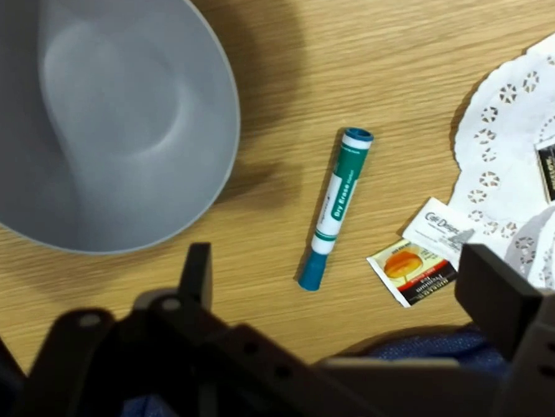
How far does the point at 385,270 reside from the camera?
37.9 centimetres

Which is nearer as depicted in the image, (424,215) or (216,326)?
(216,326)

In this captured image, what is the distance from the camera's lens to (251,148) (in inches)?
12.64

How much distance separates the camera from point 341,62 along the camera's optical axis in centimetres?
29.8

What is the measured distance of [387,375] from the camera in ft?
0.310

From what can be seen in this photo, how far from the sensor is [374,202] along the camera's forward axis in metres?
0.352

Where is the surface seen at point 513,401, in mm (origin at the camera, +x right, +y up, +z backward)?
(39, -32, -78)

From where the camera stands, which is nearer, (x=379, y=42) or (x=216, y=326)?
(x=216, y=326)

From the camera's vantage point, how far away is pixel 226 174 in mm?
252

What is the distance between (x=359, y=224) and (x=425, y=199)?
0.052m

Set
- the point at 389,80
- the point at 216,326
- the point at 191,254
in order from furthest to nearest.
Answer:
the point at 389,80 > the point at 191,254 > the point at 216,326

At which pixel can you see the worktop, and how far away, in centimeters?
(393, 63), 30.1 centimeters

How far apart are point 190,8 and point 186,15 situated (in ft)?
0.079

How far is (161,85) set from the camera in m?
0.288

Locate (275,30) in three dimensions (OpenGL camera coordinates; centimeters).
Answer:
(-0.2, 11.0, -28.4)

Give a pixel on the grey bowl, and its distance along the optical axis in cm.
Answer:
(120, 95), 28.9 cm

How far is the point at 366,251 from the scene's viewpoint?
37.3 centimetres

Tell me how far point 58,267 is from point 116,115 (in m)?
0.138

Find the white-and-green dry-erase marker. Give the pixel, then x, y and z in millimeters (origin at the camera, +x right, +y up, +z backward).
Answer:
(335, 210), at (41, -1, -331)

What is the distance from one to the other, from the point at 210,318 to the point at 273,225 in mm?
246
